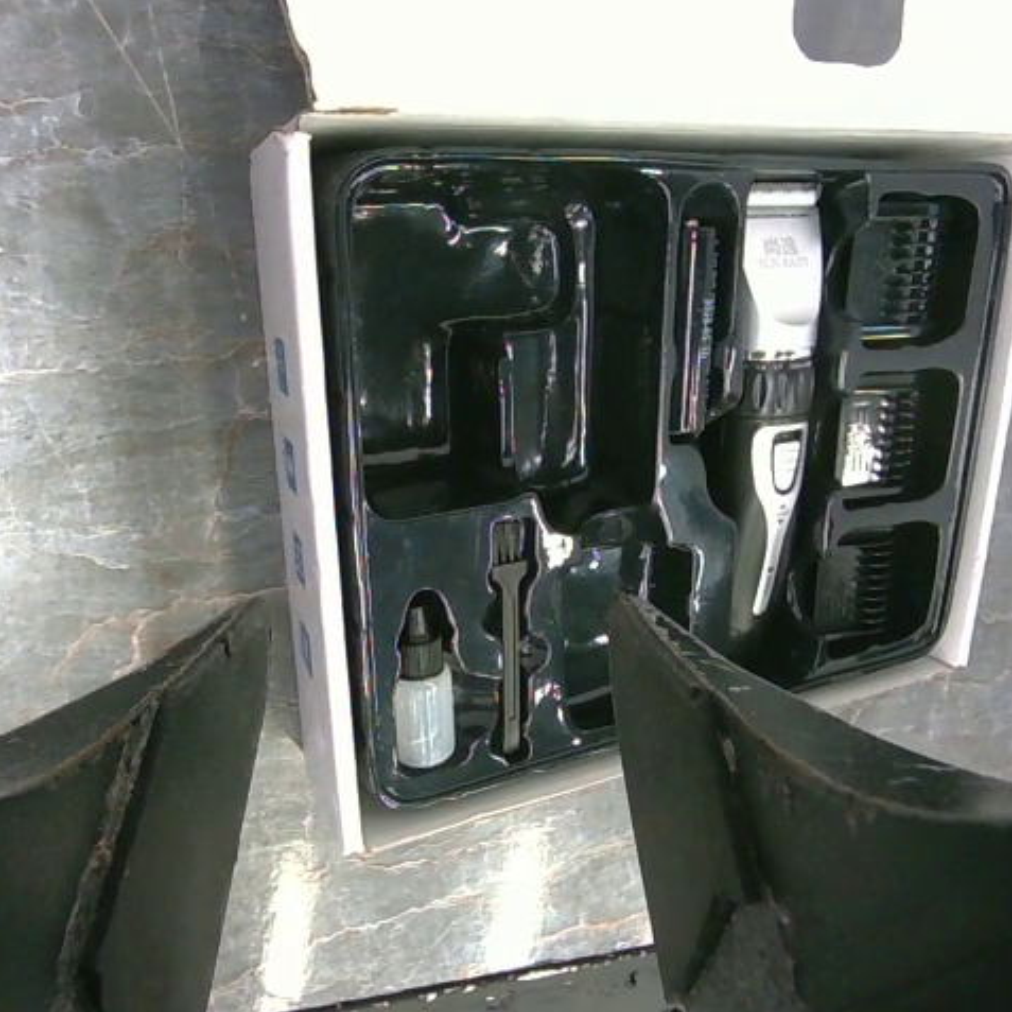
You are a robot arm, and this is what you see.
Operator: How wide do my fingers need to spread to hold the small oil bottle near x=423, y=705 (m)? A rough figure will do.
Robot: 0.02 m
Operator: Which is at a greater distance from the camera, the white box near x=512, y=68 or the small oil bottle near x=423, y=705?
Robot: the small oil bottle
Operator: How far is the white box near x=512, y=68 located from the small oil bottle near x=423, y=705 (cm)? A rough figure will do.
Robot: 18 cm
